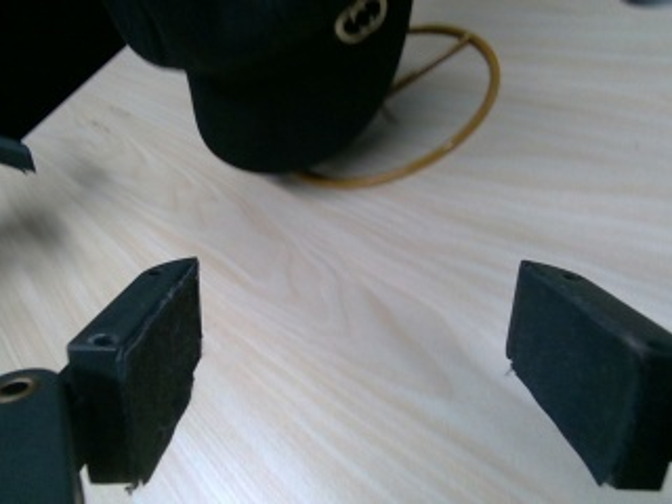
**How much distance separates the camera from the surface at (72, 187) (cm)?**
42.0cm.

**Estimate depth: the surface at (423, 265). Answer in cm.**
23.2cm.

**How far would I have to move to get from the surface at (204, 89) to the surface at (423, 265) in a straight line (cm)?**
14.6cm.

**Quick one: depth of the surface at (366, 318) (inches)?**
8.9in.

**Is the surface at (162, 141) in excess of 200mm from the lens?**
Yes.

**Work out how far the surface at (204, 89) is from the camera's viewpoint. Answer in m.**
0.237m.

